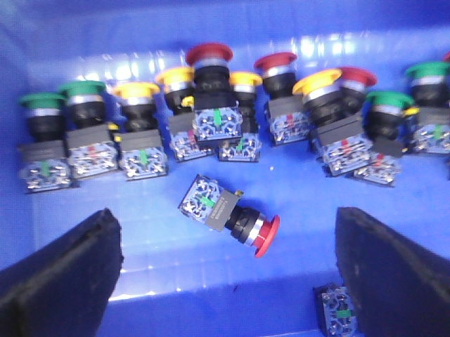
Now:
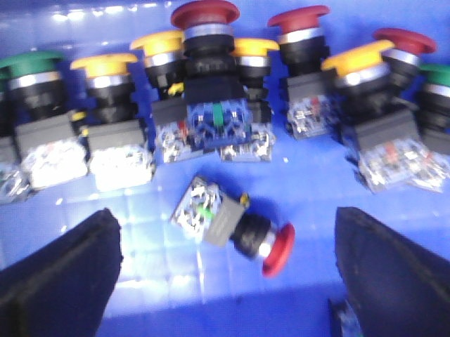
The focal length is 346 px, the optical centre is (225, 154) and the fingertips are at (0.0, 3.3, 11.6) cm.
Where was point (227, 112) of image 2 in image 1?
[224, 116]
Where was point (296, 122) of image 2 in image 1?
[277, 133]
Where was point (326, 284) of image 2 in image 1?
[310, 274]
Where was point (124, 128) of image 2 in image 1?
[147, 135]
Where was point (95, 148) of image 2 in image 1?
[125, 150]
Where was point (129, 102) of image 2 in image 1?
[151, 117]
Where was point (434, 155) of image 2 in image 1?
[386, 158]
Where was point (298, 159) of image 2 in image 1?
[281, 168]
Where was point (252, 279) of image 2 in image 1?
[247, 270]
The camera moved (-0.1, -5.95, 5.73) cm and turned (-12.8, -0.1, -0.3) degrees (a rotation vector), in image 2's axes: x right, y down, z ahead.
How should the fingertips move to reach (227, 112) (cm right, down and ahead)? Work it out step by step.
Same point in image 1: (224, 116)
Lens distortion: small
Without the rotation = (224, 116) rotated by (12.8, 0.1, 0.3) degrees = (225, 34)
Shift in y = 34 - 112 = -78 px
Pixels from centre = 34 - 154 = -120 px
Depth = (focal length * move down - pixels from centre * move ahead) / shift = (346 * (-5.95) - (-120) * 5.73) / (-78) = (-2058.7 - (-687.6)) / (-78) = -1371.1 / (-78) = 17.6 cm
Right of the camera = (x - centre x) * depth / focal length = (227 - 225) * 17.6 / 346 = 0.1 cm
Down from the camera = (y - centre y) * depth / focal length = (112 - 154) * 17.6 / 346 = -2.1 cm
Offset = (right, down, depth) - fingertips = (0.1, -2.1, 17.6) - (0.0, 3.3, 11.6) = (0.1, -5.4, 6.0) cm
Would the fingertips close on that exact spot? no
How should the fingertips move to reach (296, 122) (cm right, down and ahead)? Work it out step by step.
Same point in image 1: (277, 133)
Lens distortion: small
Without the rotation = (277, 133) rotated by (12.8, 0.1, 0.3) degrees = (280, 53)
Shift in y = 53 - 122 = -69 px
Pixels from centre = 53 - 154 = -101 px
Depth = (focal length * move down - pixels from centre * move ahead) / shift = (346 * (-5.95) - (-101) * 5.73) / (-69) = (-2058.7 - (-578.73)) / (-69) = -1479.97 / (-69) = 21.4 cm
Right of the camera = (x - centre x) * depth / focal length = (296 - 225) * 21.4 / 346 = 4.4 cm
Down from the camera = (y - centre y) * depth / focal length = (122 - 154) * 21.4 / 346 = -2.0 cm
Offset = (right, down, depth) - fingertips = (4.4, -2.0, 21.4) - (0.0, 3.3, 11.6) = (4.4, -5.3, 9.8) cm
Would the fingertips close on that exact spot? no
